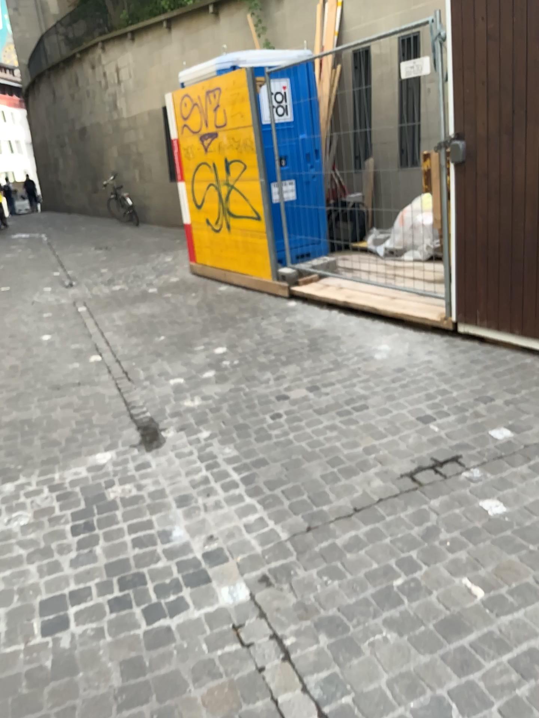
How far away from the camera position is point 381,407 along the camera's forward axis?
338cm

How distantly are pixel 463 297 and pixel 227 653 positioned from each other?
3.02 m

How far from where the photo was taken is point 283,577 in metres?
2.18

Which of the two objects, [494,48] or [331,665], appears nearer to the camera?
[331,665]

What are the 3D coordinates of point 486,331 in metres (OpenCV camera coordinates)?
(1.48, -0.14, 4.11)

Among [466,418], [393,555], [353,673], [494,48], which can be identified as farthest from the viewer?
[494,48]

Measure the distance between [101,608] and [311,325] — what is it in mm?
3145

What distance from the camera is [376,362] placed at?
4.02m

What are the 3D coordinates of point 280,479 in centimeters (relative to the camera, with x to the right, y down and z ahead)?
(6, 60, 281)

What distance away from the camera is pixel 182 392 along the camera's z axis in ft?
12.9

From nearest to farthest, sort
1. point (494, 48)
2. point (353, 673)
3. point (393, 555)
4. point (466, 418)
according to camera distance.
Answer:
point (353, 673) → point (393, 555) → point (466, 418) → point (494, 48)

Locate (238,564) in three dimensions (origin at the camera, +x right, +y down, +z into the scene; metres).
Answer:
(-0.11, 0.81, 2.28)

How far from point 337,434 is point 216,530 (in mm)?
915

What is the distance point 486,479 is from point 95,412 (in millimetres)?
2345

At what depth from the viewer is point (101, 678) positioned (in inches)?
71.8

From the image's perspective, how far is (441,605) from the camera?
1964 mm

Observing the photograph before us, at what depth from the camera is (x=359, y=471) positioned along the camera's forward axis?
2.79 meters

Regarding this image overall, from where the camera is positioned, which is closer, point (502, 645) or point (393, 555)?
point (502, 645)

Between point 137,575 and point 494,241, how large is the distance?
288cm

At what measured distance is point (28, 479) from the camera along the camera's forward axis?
300 cm

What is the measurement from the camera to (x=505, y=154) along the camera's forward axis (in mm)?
3557

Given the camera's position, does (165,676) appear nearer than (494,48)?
Yes

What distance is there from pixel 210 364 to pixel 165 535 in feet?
6.47
